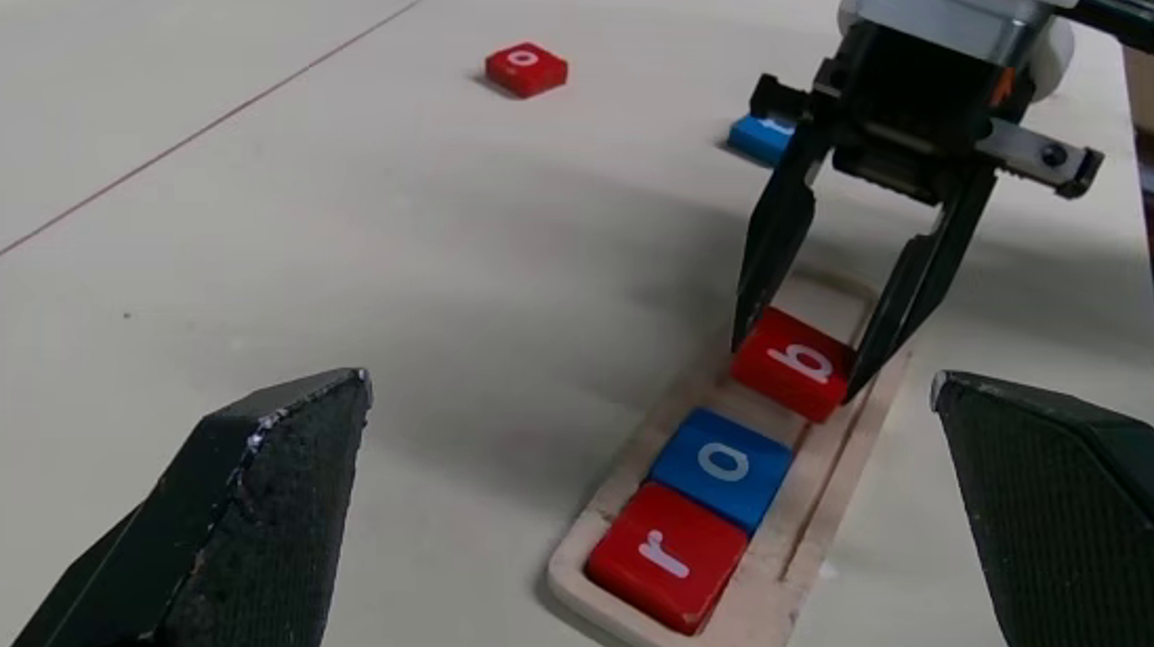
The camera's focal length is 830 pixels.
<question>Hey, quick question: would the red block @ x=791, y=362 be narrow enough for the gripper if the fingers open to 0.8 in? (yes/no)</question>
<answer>No.</answer>
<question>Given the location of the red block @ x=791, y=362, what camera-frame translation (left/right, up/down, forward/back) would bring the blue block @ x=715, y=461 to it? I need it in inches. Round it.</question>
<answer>right 1; up 1; forward 0</answer>
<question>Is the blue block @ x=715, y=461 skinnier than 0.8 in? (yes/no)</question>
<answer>No.</answer>
